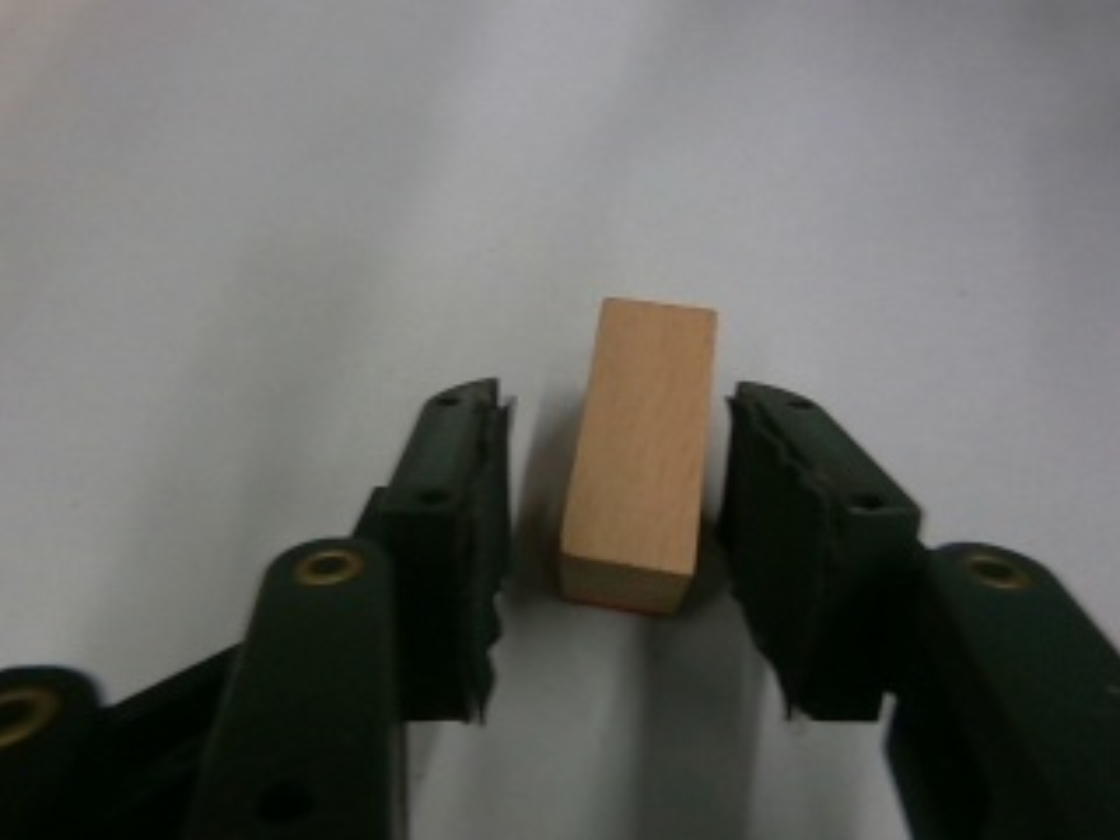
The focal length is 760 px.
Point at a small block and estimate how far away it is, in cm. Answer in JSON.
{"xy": [642, 453], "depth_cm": 8.9}
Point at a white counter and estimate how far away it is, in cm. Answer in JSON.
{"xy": [155, 264], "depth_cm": 13.5}
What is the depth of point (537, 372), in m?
0.123
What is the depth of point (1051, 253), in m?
0.131
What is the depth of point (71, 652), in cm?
10.5
